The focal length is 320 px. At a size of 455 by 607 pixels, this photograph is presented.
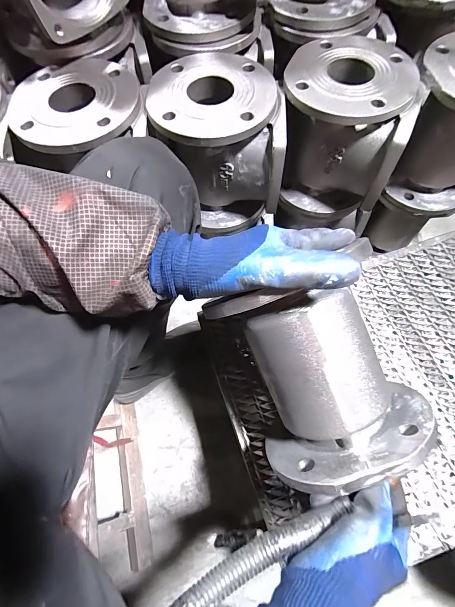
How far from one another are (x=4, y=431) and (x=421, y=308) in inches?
22.17

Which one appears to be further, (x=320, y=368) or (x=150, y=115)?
(x=150, y=115)

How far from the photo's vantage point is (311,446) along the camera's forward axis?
1.098 ft

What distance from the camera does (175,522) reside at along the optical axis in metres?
0.571

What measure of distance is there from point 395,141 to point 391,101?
0.049 metres

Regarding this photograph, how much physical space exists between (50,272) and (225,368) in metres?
0.283

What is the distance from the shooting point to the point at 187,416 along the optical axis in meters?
0.635

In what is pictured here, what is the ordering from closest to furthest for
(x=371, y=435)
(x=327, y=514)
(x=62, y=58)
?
(x=327, y=514) < (x=371, y=435) < (x=62, y=58)

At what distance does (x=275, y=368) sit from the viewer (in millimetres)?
310

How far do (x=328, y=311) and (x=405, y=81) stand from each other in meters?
0.350

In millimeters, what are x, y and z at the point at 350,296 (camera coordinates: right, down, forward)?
(118, -7, 303)

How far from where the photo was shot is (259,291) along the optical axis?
0.257 meters

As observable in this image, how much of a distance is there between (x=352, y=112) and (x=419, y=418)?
364 millimetres

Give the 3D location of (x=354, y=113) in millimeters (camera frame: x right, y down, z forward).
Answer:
(159, -239, 398)

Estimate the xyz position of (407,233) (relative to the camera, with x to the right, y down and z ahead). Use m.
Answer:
(0.380, -0.147, 0.668)

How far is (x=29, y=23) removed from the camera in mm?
459

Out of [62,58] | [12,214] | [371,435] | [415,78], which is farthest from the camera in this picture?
[62,58]

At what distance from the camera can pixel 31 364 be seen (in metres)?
0.297

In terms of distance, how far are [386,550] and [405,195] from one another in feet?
1.770

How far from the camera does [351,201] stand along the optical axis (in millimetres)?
567

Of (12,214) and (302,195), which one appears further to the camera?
(302,195)

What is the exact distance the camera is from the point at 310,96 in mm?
418
